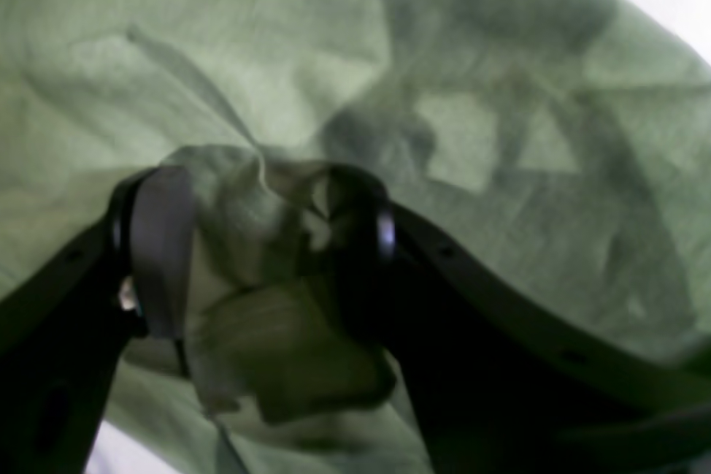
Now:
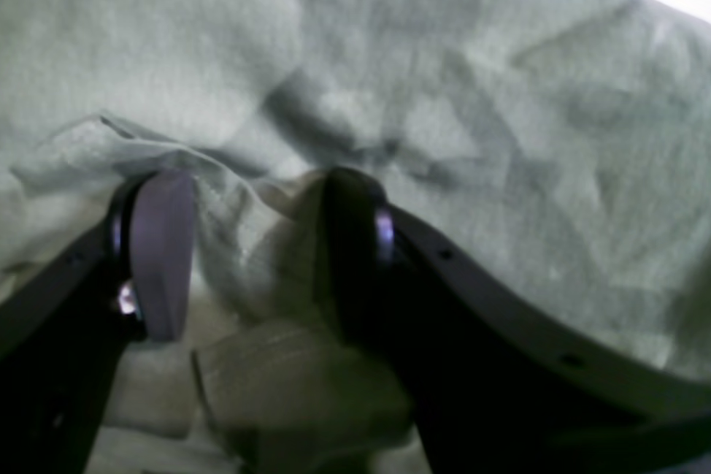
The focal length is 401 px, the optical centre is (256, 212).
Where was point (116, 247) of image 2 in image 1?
on the gripper
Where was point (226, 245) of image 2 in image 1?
moved
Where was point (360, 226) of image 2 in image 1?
on the gripper
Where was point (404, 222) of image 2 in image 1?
on the gripper
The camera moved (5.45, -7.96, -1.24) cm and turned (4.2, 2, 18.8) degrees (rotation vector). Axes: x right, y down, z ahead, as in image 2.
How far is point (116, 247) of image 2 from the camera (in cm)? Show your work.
Match in image 1: it moves with the camera, so can't triangulate
Depth ≈ 8.3 cm
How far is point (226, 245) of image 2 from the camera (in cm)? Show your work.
Match in image 1: it moved, so can't triangulate
Depth ≈ 10.5 cm
